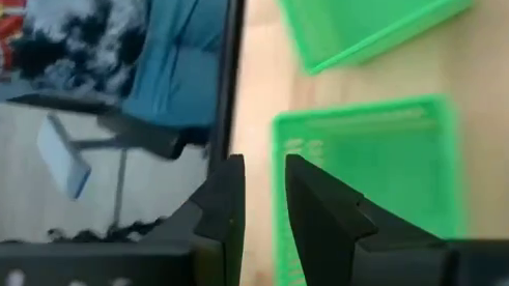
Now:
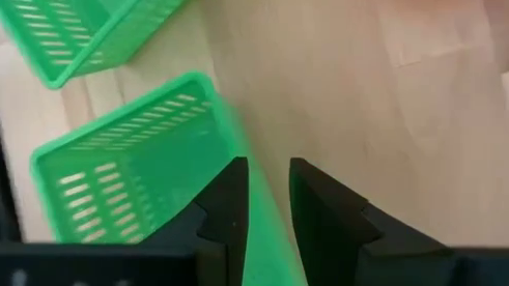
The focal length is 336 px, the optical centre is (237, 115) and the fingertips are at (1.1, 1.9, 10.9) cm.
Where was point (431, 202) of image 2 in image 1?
out of view
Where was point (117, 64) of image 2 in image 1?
[349, 67]
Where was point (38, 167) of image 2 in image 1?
[278, 126]
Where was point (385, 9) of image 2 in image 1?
out of view
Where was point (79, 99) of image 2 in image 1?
[304, 86]
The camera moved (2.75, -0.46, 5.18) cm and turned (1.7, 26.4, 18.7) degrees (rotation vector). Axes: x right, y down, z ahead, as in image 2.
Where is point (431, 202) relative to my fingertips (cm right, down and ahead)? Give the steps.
In image 1: out of view, so can't triangulate
Depth ≈ 17.8 cm
Right of the camera ≈ 10.4 cm
Down from the camera ≈ 4.7 cm
From the fingertips = (right, down, depth) − fingertips = (10.4, 4.7, 17.8) − (1.1, 1.9, 10.9) = (9.3, 2.8, 6.9) cm
If I closed now, would that point be between the fingertips? no
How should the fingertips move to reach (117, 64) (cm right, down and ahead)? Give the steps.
In image 1: (349, 67)
Lens distortion: small
With the camera's turn undone = (349, 67) rotated by (-1.7, -26.4, -18.7) degrees = (174, 71)
Disparity in x = 174 − 117 = 57 px
Pixels from centre = 174 − 237 = -63 px
Depth = (focal length × move right − pixels from centre × move ahead) ÷ disparity = (336 × 2.75 − (-63) × 5.18) ÷ 57 = (924 − (-326.34)) ÷ 57 = 1250.34 ÷ 57 = 21.9 cm
Right of the camera = (x − centre x) × depth ÷ focal length = (117 − 237) × 21.9 ÷ 336 = -7.8 cm
Down from the camera = (y − centre y) × depth ÷ focal length = (64 − 115) × 21.9 ÷ 336 = -3.3 cm
From the fingertips = (right, down, depth) − fingertips = (-7.8, -3.3, 21.9) − (1.1, 1.9, 10.9) = (-8.9, -5.2, 11.0) cm
If I closed now, would that point be between the fingertips? no
